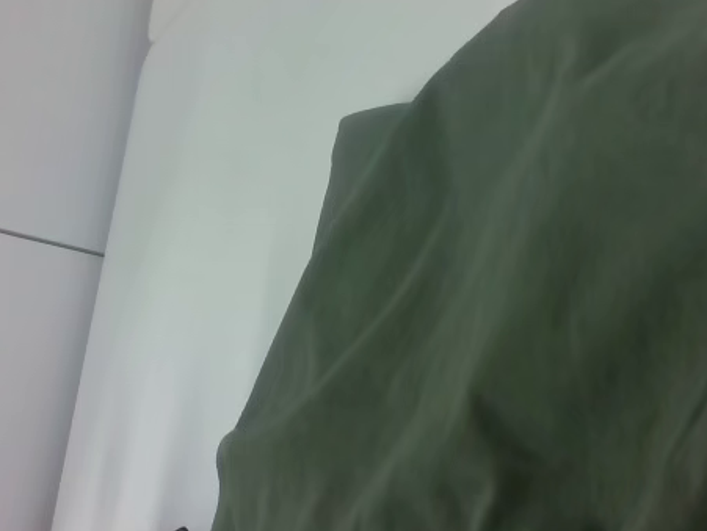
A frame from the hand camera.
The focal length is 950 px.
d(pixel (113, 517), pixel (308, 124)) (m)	0.33
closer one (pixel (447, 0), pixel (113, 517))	pixel (447, 0)
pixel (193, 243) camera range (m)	0.63
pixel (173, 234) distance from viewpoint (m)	0.68
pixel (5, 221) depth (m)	0.88
